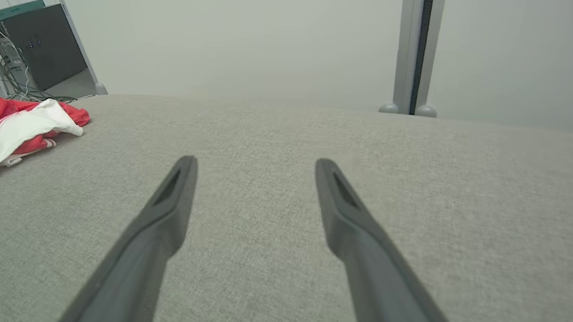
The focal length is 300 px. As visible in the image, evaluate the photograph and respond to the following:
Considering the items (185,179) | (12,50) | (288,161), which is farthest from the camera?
(12,50)

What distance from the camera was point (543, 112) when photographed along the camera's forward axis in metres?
0.545

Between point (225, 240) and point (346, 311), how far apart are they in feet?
0.303

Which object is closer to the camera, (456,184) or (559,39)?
(456,184)

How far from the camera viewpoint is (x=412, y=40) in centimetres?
56.0

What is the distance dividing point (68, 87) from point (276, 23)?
1.723m

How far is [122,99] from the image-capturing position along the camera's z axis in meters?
0.518

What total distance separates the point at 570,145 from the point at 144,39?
0.897 metres

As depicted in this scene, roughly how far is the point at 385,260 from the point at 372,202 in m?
0.169

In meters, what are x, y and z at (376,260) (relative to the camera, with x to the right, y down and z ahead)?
(0.020, 0.023, 0.071)

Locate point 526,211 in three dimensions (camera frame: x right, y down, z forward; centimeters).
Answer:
(16.5, 3.5, 21.9)

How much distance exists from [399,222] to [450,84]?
18.33 inches

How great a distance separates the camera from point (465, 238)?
20.2 centimetres

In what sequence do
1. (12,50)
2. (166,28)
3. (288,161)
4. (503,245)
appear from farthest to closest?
(12,50), (166,28), (288,161), (503,245)

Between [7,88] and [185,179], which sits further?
[7,88]

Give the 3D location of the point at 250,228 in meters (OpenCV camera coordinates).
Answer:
(-0.027, 0.050, 0.221)

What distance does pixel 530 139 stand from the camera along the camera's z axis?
0.302 meters

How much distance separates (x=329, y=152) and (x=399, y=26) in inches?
15.17

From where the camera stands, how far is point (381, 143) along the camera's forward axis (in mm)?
306

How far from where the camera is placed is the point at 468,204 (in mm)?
226

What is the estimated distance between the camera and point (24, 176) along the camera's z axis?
1.025ft

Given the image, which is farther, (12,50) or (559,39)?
(12,50)

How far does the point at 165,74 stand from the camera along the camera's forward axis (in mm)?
844
